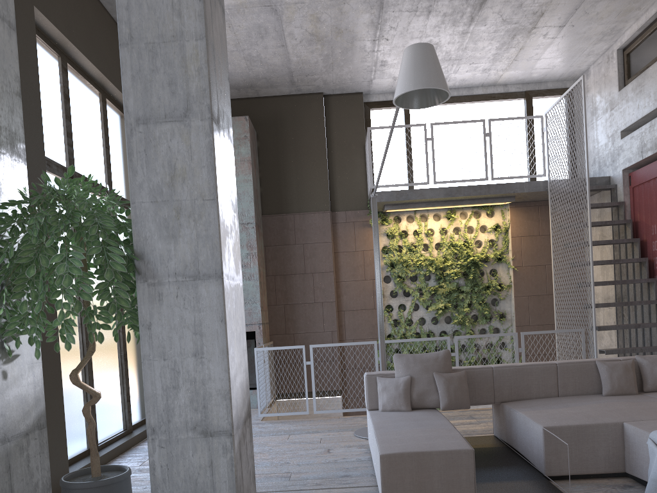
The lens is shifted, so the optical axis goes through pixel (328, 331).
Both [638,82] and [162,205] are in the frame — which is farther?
[638,82]

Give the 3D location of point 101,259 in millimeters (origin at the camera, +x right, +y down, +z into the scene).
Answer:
(-1017, -321, 2522)

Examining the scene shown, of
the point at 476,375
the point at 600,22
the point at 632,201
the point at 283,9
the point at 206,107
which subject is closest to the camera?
the point at 206,107

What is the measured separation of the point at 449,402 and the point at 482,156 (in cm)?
600

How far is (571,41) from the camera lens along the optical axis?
26.7ft

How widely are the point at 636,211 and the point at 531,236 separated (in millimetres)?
1687

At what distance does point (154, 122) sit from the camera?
2.57 m

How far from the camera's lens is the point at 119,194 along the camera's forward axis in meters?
7.17

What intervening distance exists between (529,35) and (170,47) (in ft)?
23.0

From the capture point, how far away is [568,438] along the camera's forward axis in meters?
4.34

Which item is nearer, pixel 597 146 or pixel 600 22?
pixel 600 22

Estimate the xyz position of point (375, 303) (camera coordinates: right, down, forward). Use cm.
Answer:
(80, -48, 963)

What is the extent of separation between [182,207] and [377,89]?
7.87 metres

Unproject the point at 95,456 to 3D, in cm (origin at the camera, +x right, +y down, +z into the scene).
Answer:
(-119, 64, 289)

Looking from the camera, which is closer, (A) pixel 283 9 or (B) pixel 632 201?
(A) pixel 283 9

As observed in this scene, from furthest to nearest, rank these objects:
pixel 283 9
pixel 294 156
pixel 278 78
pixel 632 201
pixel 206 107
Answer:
pixel 294 156, pixel 278 78, pixel 632 201, pixel 283 9, pixel 206 107

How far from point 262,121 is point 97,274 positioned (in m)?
7.58

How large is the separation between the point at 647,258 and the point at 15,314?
25.6 feet

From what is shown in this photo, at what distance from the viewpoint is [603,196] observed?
8894mm

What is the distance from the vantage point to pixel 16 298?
242 cm

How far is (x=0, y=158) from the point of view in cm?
285

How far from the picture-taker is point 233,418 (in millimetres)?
2614

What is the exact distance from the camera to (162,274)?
2.59 meters
